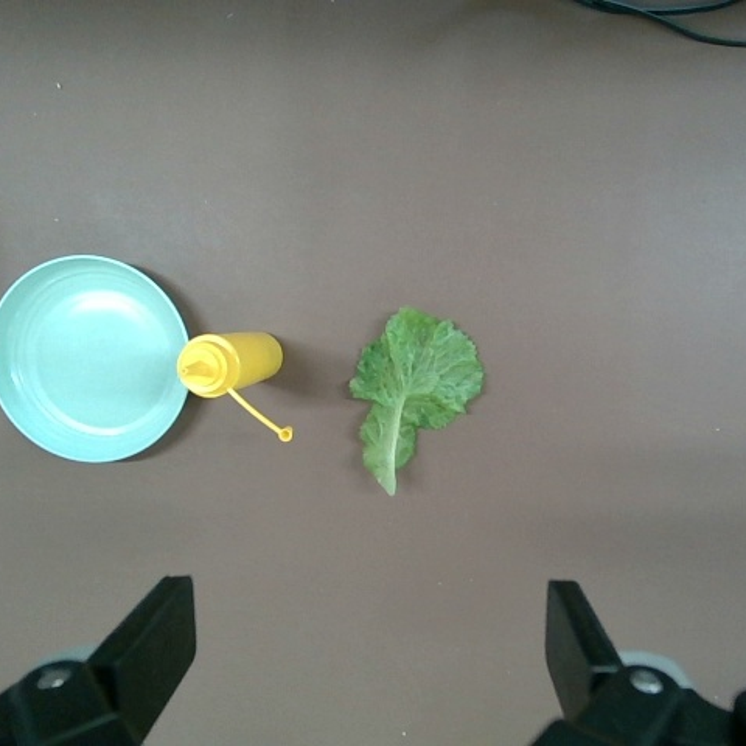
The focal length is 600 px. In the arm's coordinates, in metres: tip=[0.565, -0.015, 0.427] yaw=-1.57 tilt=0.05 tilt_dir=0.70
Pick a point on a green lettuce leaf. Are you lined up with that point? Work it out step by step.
Green lettuce leaf: at (420, 373)
Spot straight below the gripper: (415, 405)
Offset right in the picture: about 0.005 m
Offset up in the picture: about 0.031 m
Picture right, in the arm's axes = (cos(yaw), sin(yaw)) = (cos(-1.57), sin(-1.57)) = (0.001, -1.000)
Picture up, in the arm's axes = (-sin(yaw), cos(yaw)) = (1.000, 0.001)
Move = offset right * picture right + offset up * picture up = 0.005 * (0.001, -1.000) + 0.031 * (1.000, 0.001) = (0.031, -0.005) m
New position = tip + move = (0.565, -0.015) + (0.031, -0.005) = (0.596, -0.020) m
Distance to move = sqrt(0.031^2 + (-0.005)^2) = 0.031 m
Lined up (within 0.02 m)? 0.031 >= 0.02, so no
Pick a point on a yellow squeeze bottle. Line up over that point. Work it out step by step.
Yellow squeeze bottle: at (216, 364)
Spot straight below the gripper: (415, 405)
Offset right in the picture: about -0.141 m
Offset up in the picture: about 0.049 m
Picture right, in the arm's axes = (cos(yaw), sin(yaw)) = (cos(-1.57), sin(-1.57)) = (0.001, -1.000)
Picture up, in the arm's axes = (-sin(yaw), cos(yaw)) = (1.000, 0.001)
Move = offset right * picture right + offset up * picture up = -0.141 * (0.001, -1.000) + 0.049 * (1.000, 0.001) = (0.049, 0.141) m
New position = tip + move = (0.565, -0.015) + (0.049, 0.141) = (0.614, 0.126) m
Distance to move = sqrt(0.049^2 + 0.141^2) = 0.149 m
Already lined up (within 0.02 m)? 0.149 >= 0.02, so no
